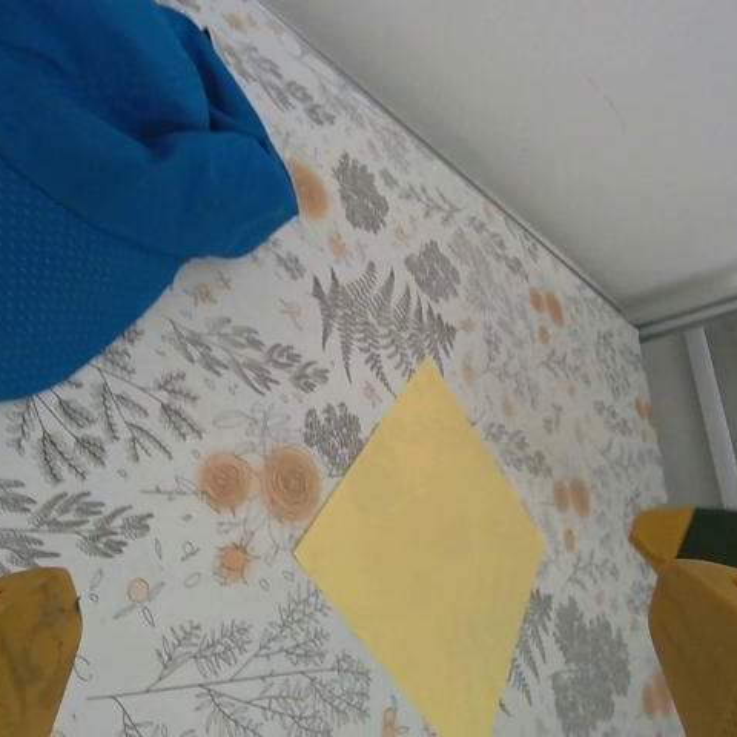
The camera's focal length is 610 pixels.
Input: Based on this wrist cam shot, is the sheet at (427, 553) left of where the TCP is now?
Output: No
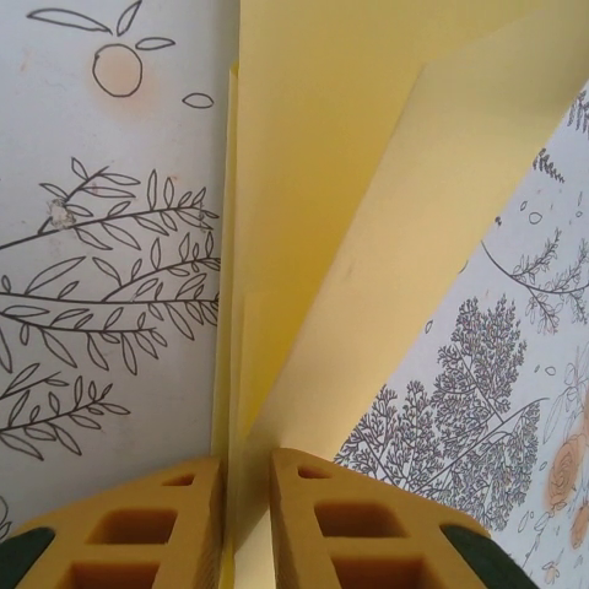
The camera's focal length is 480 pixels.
Input: Based on this wrist cam shot, is the paper at (339, 184) left of where the TCP is now?
Output: No
